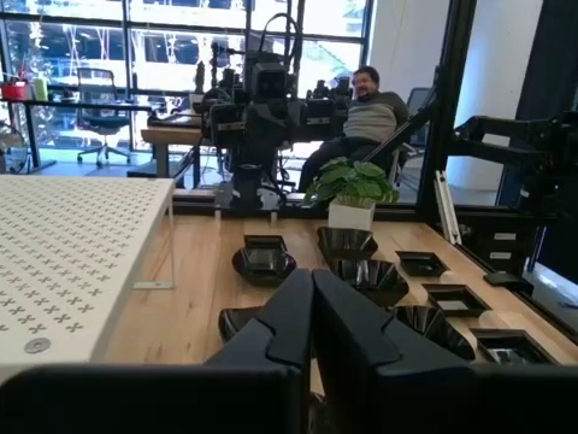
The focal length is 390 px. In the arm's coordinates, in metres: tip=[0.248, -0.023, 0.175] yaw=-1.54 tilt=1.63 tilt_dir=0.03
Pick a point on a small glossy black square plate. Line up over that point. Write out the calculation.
Small glossy black square plate: at (455, 299)
Spot straight below the gripper: below the picture
Gap right in the picture: about 0.218 m
Gap up in the picture: about 0.346 m
Picture right, in the arm's axes = (cos(yaw), sin(yaw)) = (cos(-1.54), sin(-1.54)) = (0.031, -1.000)
Picture up, in the arm's axes = (-sin(yaw), cos(yaw)) = (1.000, 0.031)
Move = gap right * picture right + gap up * picture up = 0.218 * (0.031, -1.000) + 0.346 * (1.000, 0.031) = (0.353, -0.207) m
New position = tip + move = (0.248, -0.023) + (0.353, -0.207) = (0.601, -0.230) m
Length of the move = sqrt(0.353^2 + (-0.207)^2) = 0.409 m
Lined up before moving (within 0.02 m)? 0.409 >= 0.02, so no
